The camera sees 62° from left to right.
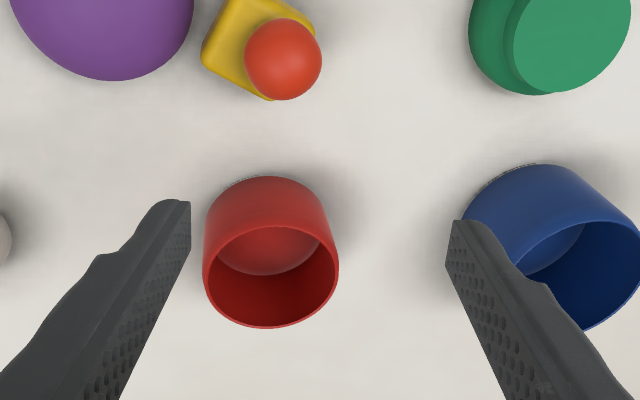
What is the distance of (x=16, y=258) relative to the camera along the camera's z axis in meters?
0.40

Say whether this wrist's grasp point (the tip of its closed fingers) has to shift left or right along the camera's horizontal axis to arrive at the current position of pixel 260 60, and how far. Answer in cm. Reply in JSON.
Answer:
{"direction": "left", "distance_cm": 3.2}

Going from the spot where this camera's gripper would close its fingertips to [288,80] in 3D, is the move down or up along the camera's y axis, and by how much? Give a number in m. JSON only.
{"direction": "up", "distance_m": 0.074}

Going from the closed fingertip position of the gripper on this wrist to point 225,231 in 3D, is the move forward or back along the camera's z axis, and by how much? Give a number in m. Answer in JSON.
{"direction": "forward", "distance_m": 0.179}

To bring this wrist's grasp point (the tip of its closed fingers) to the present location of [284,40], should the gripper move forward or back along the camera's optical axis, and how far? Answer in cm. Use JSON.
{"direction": "forward", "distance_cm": 10.9}

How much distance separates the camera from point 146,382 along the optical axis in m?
0.49

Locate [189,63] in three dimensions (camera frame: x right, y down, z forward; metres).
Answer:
(-0.084, -0.088, 0.344)

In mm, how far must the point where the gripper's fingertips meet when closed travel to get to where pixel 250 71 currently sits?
149

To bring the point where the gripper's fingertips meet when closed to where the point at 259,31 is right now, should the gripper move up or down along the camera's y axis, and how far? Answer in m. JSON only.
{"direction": "up", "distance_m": 0.101}

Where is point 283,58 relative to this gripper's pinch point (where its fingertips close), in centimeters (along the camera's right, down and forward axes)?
(-1.9, -8.5, 10.9)

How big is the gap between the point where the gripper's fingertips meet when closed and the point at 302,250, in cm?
26.7

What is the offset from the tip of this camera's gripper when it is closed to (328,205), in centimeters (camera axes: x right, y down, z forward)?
(0.6, -0.6, 25.0)

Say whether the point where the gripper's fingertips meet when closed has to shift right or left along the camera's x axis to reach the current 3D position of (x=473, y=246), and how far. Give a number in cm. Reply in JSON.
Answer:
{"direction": "right", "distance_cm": 4.2}

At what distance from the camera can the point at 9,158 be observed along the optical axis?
0.36 m

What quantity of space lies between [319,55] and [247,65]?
0.130 feet

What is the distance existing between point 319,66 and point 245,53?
0.04m

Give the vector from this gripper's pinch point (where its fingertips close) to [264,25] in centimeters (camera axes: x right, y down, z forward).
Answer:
(-3.0, -10.4, 11.7)

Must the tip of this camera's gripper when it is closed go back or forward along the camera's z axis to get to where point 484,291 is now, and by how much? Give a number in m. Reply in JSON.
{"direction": "back", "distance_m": 0.034}

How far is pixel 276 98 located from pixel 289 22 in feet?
0.13

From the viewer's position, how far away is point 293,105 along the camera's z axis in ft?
1.21
